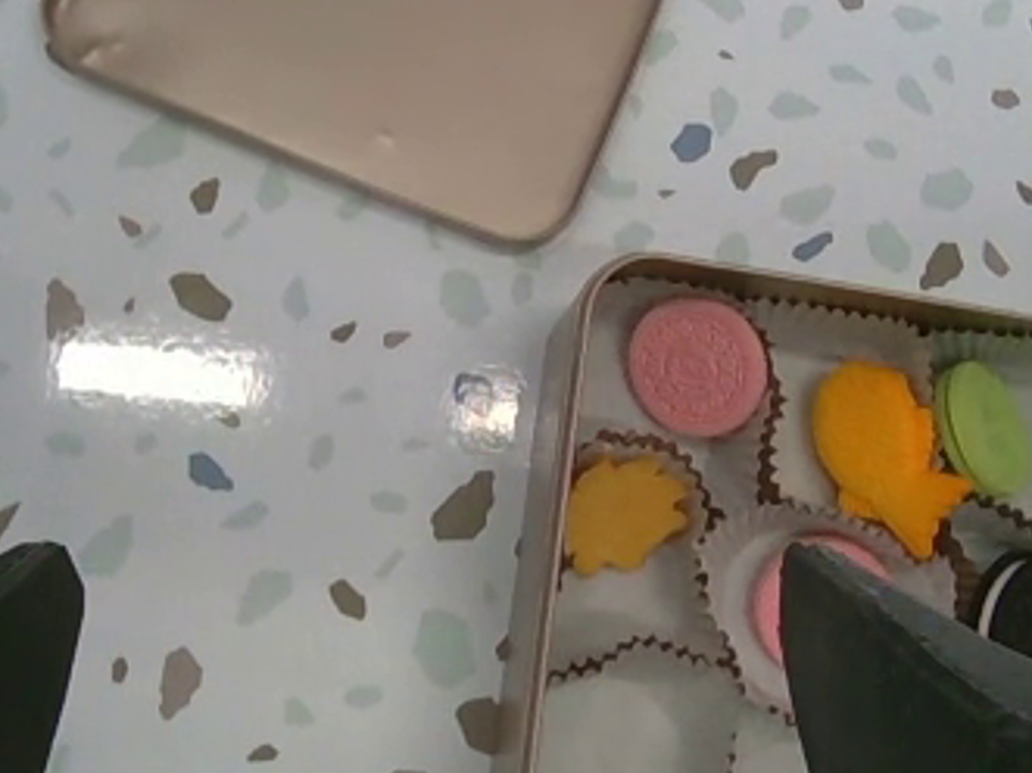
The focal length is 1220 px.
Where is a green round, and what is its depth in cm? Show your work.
Position in the image: (986, 441)
Edge pixels: (955, 365), (1009, 495)
Size in pixels = sqrt((1009 - 955)^2 + (495 - 365)^2) = 141 px
Actual size: about 4.3 cm
Depth = focal length * actual size / size in pixels = 1220 * 4.3 / 141 = 37.2 cm
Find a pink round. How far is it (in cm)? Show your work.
Position in the image: (696, 356)
Edge pixels: (628, 367), (768, 367)
Size in pixels = 768 - 628 = 140 px
Actual size: about 4.2 cm
Depth = focal length * actual size / size in pixels = 1220 * 4.2 / 140 = 36.6 cm
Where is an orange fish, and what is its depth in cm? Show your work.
Position in the image: (868, 425)
Edge pixels: (836, 373), (934, 546)
Size in pixels = sqrt((934 - 836)^2 + (546 - 373)^2) = 199 px
Actual size: about 6.0 cm
Depth = focal length * actual size / size in pixels = 1220 * 6.0 / 199 = 36.8 cm
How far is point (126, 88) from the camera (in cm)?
39.0
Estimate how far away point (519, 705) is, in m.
0.34
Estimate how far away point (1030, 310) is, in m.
0.42
